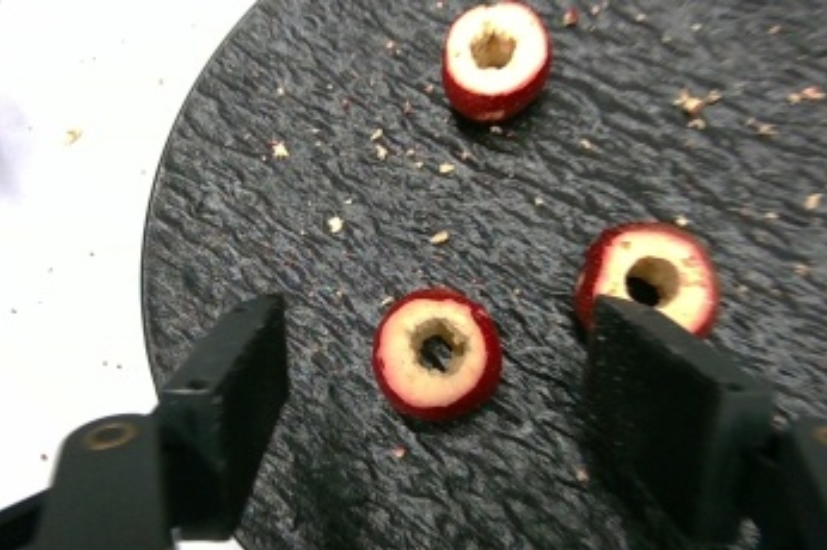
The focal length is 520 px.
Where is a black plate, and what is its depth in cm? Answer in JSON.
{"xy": [323, 72], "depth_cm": 15.8}
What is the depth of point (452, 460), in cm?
12.7
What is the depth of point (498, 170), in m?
0.14
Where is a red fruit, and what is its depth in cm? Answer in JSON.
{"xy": [436, 388], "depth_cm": 11.5}
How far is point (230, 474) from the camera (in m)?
0.07
